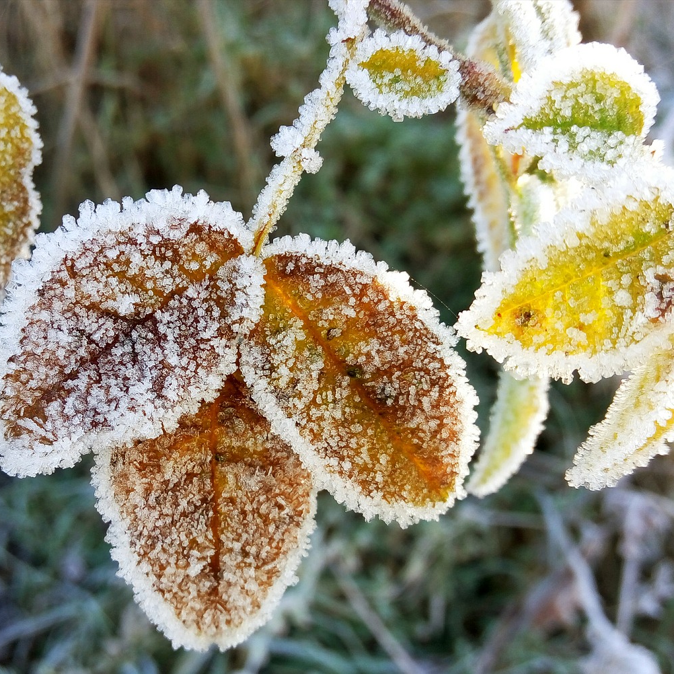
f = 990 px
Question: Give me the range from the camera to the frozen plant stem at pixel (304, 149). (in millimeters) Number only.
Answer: 112

